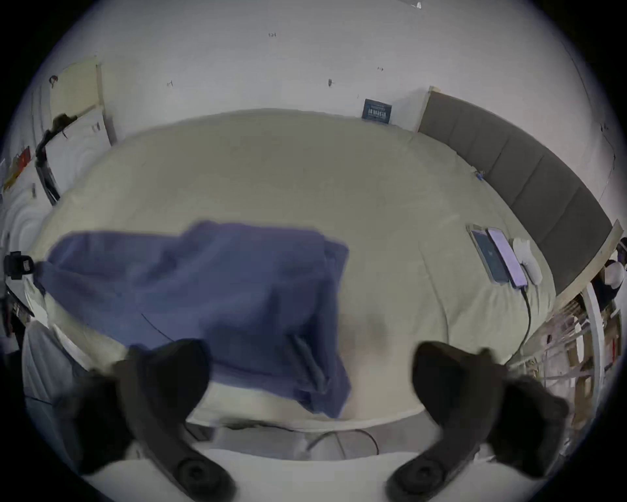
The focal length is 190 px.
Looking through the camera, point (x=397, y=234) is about 274 millimetres away.
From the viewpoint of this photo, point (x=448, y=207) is 341 millimetres away.
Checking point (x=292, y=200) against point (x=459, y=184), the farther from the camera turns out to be point (x=459, y=184).
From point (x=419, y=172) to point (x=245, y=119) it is 932 millimetres.
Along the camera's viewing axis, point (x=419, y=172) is 434 millimetres out.
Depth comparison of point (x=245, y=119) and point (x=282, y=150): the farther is point (x=245, y=119).
